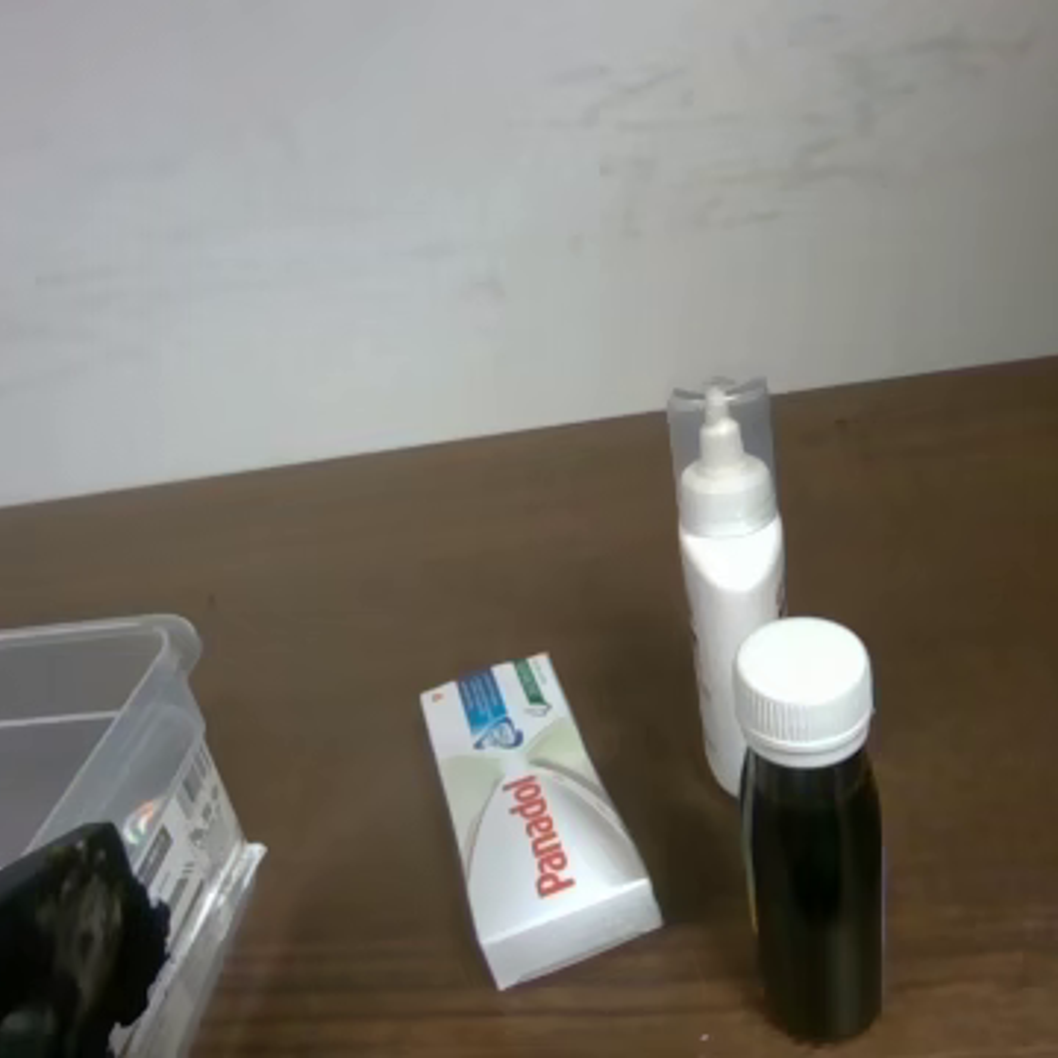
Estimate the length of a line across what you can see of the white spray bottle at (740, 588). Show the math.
Actual size ~ 2.9 cm
Edges: (686, 594), (783, 585)
Size in the image = sqrt((783 - 686)**2 + (594 - 585)**2) = 97 px
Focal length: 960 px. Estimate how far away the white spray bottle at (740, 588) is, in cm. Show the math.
Depth = focal length * actual size / size in the image = 960 * 2.9 / 97 = 28.7 cm
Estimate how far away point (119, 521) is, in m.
0.617
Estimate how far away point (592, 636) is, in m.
0.422
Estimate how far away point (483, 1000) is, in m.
0.277
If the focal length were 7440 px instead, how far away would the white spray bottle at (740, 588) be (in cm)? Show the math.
Depth = focal length * actual size / size in the image = 7440 * 2.9 / 97 = 222.4 cm
